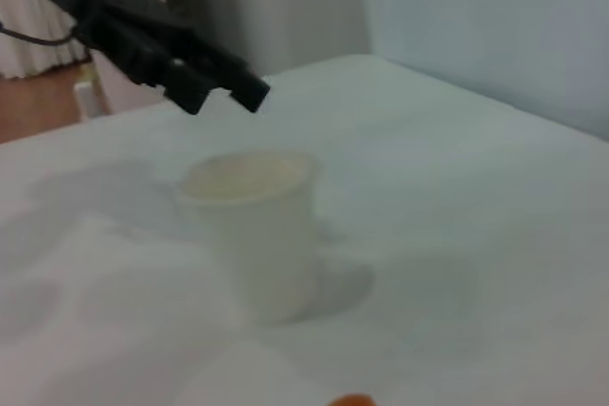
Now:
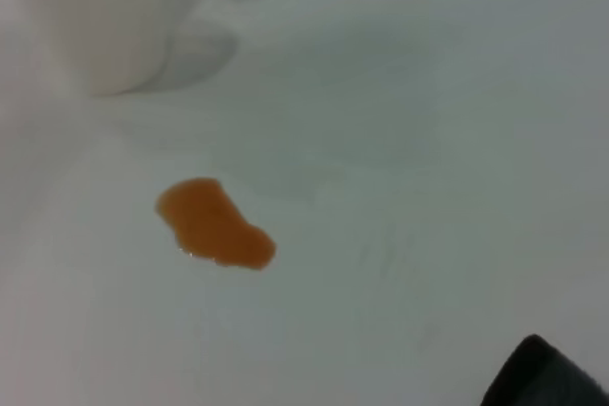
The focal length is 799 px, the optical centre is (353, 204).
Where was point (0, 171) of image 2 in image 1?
[188, 391]
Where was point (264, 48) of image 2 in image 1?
[397, 280]
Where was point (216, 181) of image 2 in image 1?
[369, 397]
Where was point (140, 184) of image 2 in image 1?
[305, 400]
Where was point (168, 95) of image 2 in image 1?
[321, 323]
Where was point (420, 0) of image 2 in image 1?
[528, 236]
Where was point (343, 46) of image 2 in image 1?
[466, 277]
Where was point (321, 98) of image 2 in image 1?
[451, 322]
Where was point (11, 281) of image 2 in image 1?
out of view
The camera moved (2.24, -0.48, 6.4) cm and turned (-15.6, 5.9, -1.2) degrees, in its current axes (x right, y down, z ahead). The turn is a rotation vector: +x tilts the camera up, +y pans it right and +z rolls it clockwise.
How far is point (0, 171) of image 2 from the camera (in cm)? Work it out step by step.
Same point in image 1: (188, 391)
Lens distortion: small
Without the rotation = (188, 391) rotated by (15.6, -5.9, 1.2) degrees = (103, 168)
Parallax in x = 103 − 0 = 103 px
Pixels from centre = 103 − 353 = -250 px
Depth = (focal length × move right − pixels from centre × move ahead) ÷ parallax = (799 × 2.24 − (-250) × 6.4) ÷ 103 = (1789.76 − (-1600)) ÷ 103 = 3389.76 ÷ 103 = 32.9 cm
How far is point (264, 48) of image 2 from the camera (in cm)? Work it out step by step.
Same point in image 1: (397, 280)
Lens distortion: small
Without the rotation = (397, 280) rotated by (15.6, -5.9, 1.2) degrees = (315, 61)
Parallax in x = 315 − 264 = 51 px
Pixels from centre = 315 − 353 = -38 px
Depth = (focal length × move right − pixels from centre × move ahead) ÷ parallax = (799 × 2.24 − (-38) × 6.4) ÷ 51 = (1789.76 − (-243.2)) ÷ 51 = 2032.96 ÷ 51 = 39.9 cm
